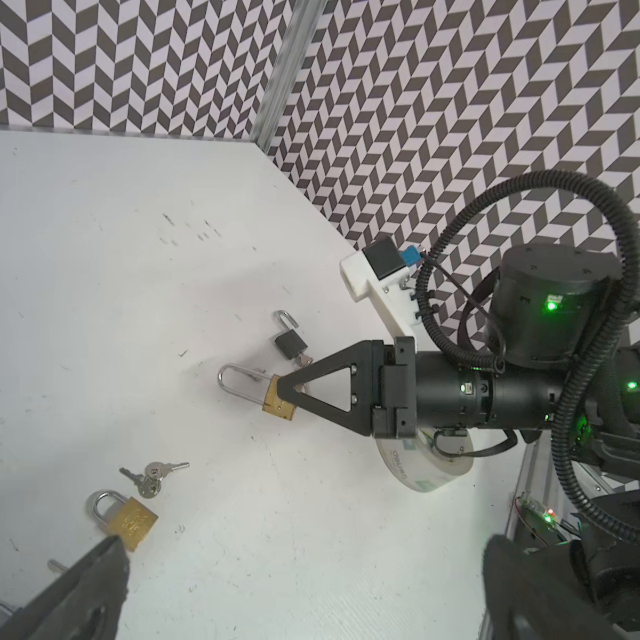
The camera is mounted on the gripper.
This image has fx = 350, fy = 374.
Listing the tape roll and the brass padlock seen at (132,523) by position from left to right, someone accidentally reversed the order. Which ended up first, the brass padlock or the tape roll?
the tape roll
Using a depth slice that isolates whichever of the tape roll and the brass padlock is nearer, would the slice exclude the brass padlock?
no
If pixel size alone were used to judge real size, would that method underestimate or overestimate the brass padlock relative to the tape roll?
overestimate
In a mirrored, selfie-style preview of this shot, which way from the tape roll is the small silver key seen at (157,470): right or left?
right
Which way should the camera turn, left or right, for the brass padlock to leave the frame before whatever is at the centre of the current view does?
right
